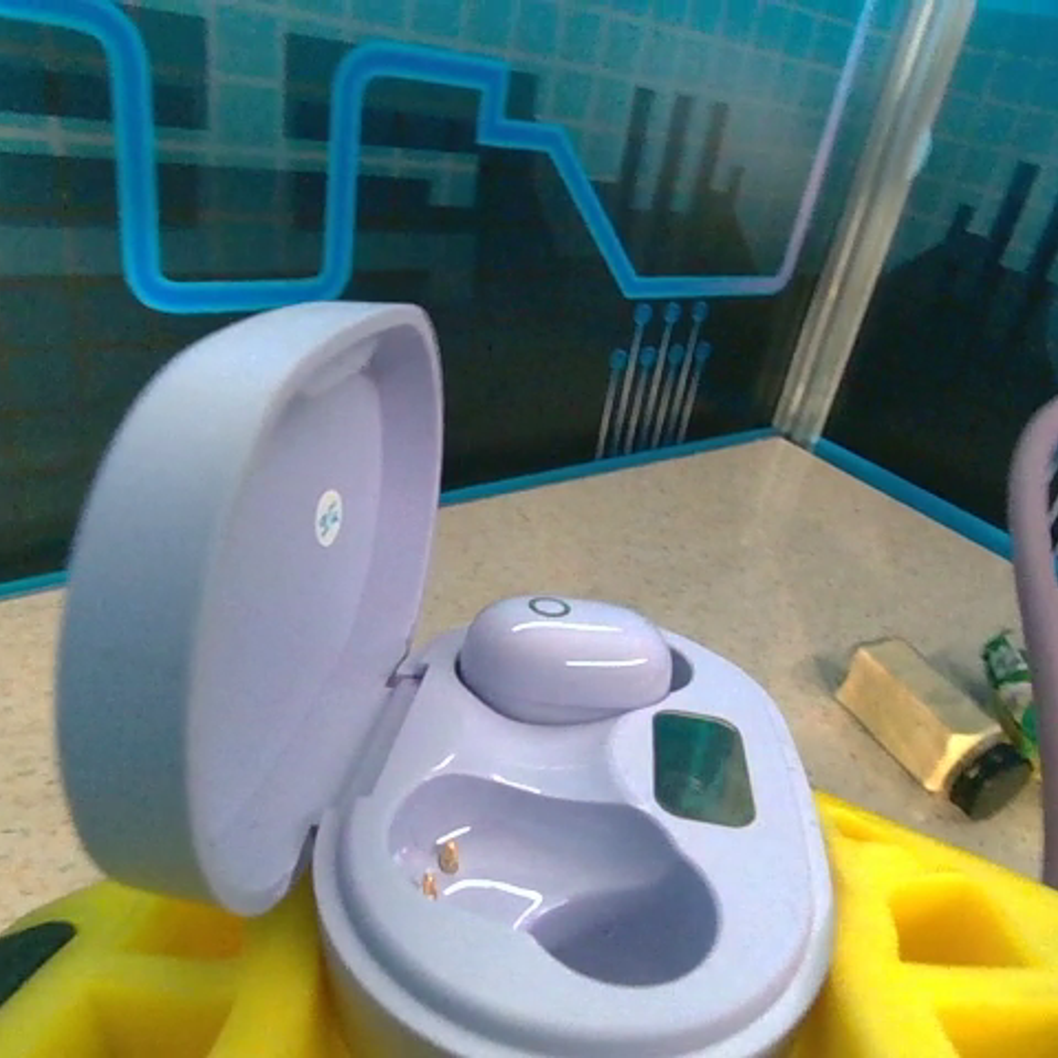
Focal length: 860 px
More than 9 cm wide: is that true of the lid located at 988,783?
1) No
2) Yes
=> 1
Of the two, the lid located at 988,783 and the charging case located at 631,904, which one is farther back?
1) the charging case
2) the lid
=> 2
